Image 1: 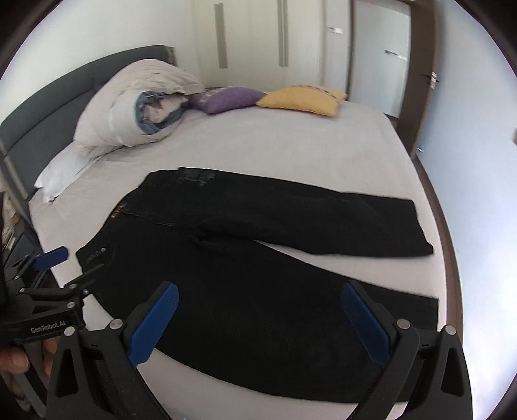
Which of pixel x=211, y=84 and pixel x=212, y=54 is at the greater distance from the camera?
pixel x=211, y=84
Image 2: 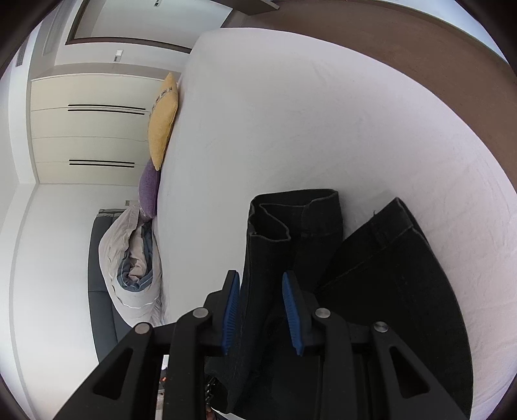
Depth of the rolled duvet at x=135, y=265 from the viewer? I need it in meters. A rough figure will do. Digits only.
0.9
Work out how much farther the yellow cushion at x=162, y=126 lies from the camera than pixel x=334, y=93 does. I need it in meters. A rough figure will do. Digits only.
0.6
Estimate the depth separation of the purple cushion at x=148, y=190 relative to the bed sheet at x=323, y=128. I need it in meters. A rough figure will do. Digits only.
0.9
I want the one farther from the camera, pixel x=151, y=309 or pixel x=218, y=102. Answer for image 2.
pixel x=151, y=309
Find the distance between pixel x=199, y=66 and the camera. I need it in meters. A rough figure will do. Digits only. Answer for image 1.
1.7
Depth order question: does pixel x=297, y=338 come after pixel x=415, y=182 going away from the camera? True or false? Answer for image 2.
false
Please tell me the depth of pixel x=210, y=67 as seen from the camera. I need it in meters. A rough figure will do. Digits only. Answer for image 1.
1.7
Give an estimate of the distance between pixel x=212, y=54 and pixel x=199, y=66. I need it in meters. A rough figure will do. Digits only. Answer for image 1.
0.2
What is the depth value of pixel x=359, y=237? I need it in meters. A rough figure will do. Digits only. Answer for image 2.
0.1
